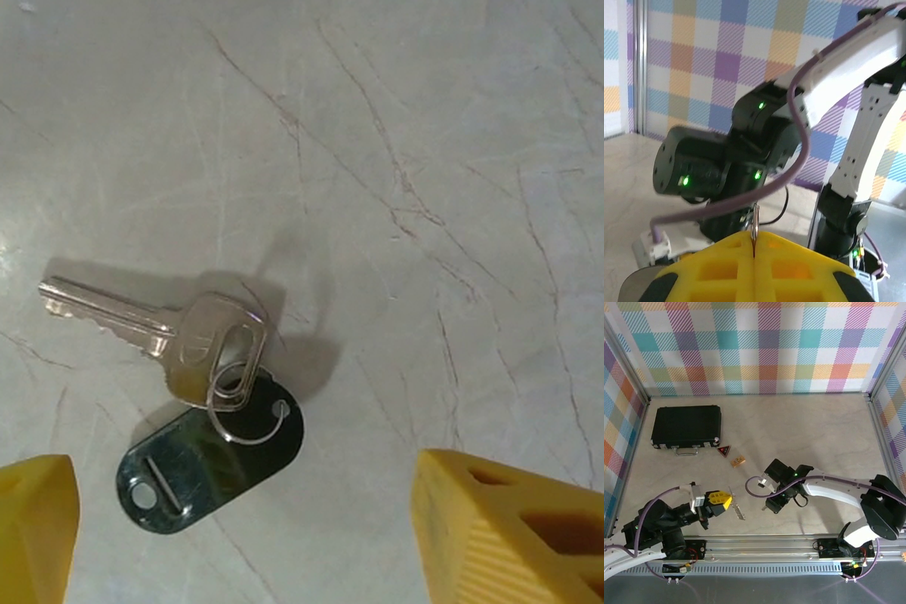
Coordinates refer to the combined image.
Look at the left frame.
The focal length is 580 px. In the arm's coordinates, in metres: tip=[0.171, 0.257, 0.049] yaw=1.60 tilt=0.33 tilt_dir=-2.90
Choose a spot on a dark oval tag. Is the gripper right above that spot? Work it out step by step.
Dark oval tag: at (205, 461)
Going straight down, the gripper lands at: (253, 406)
Error right in the image ~ -0.011 m
Error up in the image ~ -0.013 m
Image right, in the arm's axes = (cos(yaw), sin(yaw)) = (cos(1.60), sin(1.60)) = (-0.029, 1.000)
Image up, in the arm's axes = (-sin(yaw), cos(yaw)) = (-1.000, -0.029)
Move = error right * image right + error up * image up = -0.011 * (-0.029, 1.000) + (-0.013) * (-1.000, -0.029) = (0.013, -0.011) m
New position = tip + move = (0.171, 0.257) + (0.013, -0.011) = (0.184, 0.246) m
Distance to move = sqrt(0.013**2 + (-0.011)**2) = 0.017 m
Lined up (within 0.02 m)? 0.017 < 0.02, so yes
